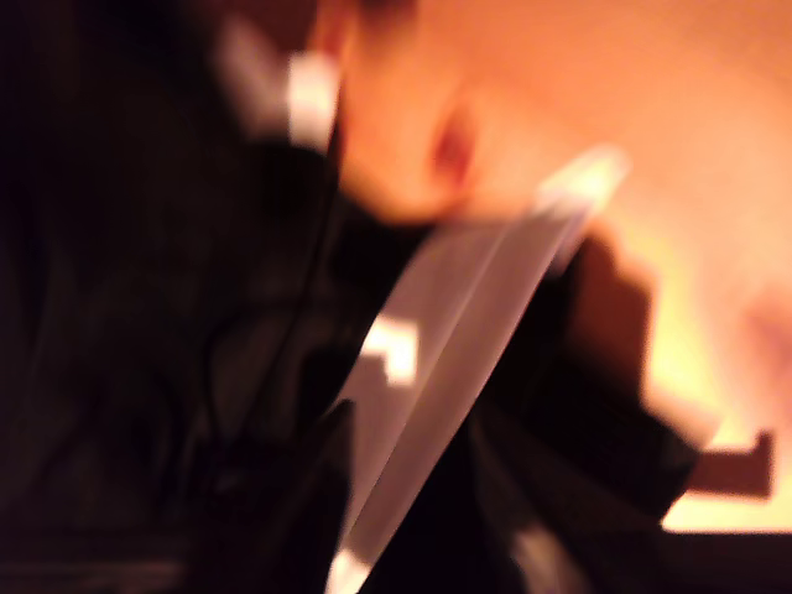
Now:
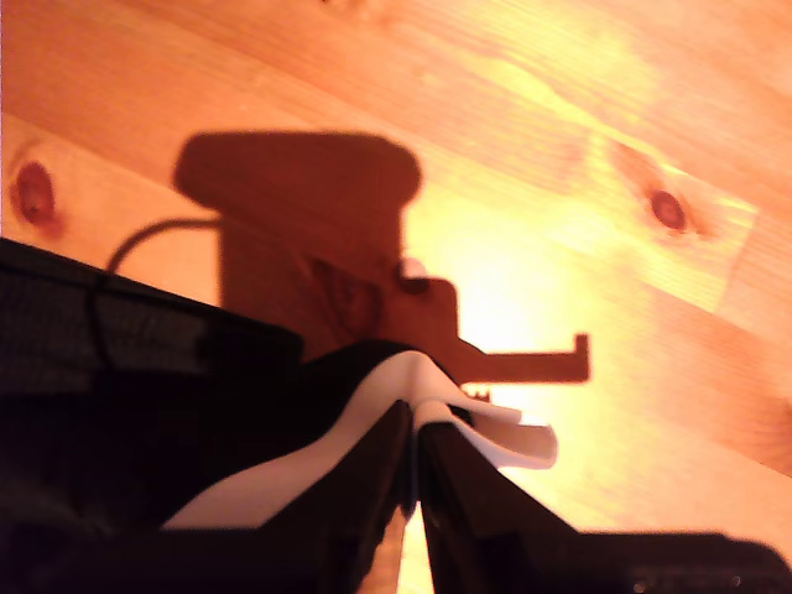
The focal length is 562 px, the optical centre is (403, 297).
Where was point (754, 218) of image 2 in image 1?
out of view
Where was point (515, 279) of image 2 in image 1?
out of view
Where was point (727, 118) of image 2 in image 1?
out of view
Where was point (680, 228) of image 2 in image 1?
out of view
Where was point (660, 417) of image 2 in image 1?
out of view
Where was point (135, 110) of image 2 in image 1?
[576, 84]
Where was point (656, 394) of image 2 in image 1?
out of view
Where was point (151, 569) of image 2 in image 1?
on the gripper
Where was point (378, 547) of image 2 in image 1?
on the gripper
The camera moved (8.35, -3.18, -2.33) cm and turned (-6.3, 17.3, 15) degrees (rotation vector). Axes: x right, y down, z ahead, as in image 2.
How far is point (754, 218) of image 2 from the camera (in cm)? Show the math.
Match in image 1: out of view, so can't triangulate
Depth by eye ~ 23.5 cm
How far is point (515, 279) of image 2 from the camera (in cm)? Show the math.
Match in image 1: out of view, so can't triangulate
Depth by eye ~ 23.1 cm
